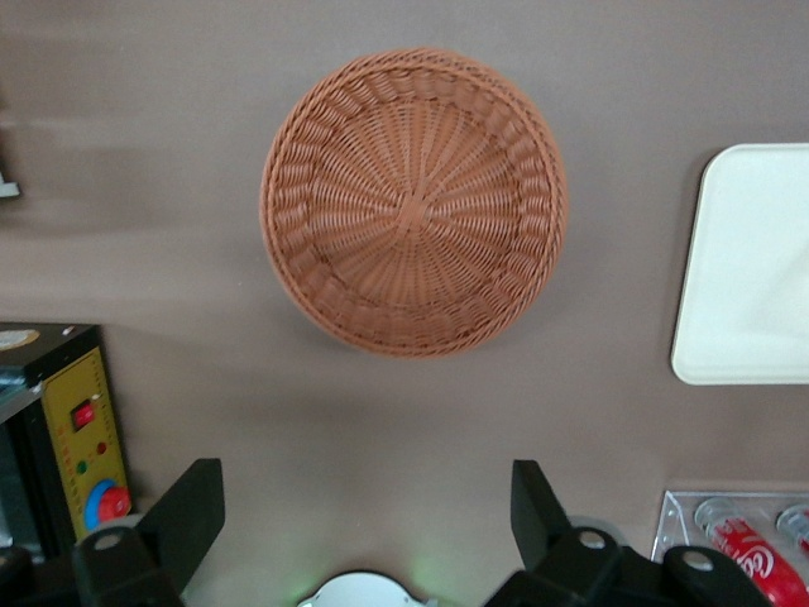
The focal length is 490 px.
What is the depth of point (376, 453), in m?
0.620
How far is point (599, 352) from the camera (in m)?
0.570
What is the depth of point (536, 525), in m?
0.117
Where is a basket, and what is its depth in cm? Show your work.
Position in the image: (413, 189)
Edge pixels: (413, 49), (413, 355)
Size in the image = 355 − 49 = 306 px
Real size ≈ 28.8 cm
Distance = focal length × real size ÷ size in the image = 490 × 28.8 ÷ 306 = 46.1 cm
